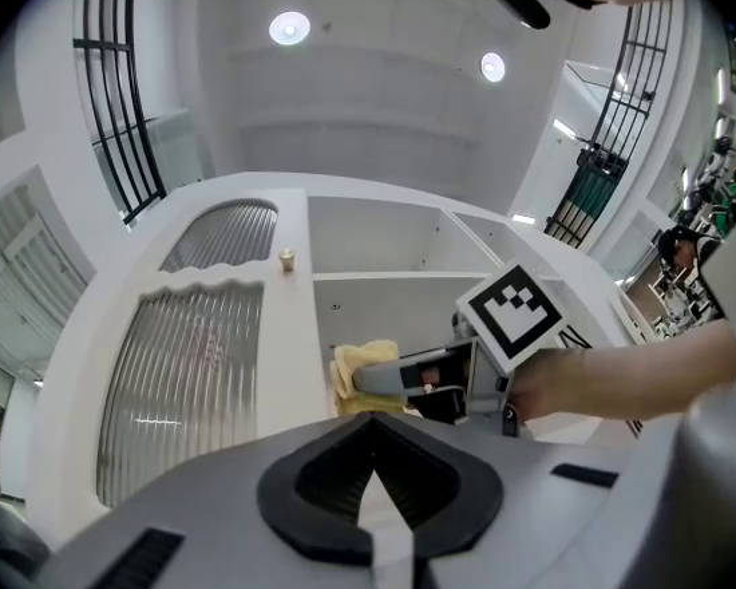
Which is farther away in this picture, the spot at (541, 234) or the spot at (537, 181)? The spot at (537, 181).
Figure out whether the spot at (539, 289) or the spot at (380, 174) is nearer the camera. The spot at (539, 289).
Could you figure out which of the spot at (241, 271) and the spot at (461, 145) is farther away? The spot at (461, 145).
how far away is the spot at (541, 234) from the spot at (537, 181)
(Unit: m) 3.37 meters.
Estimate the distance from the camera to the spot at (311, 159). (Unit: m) 3.14 meters.
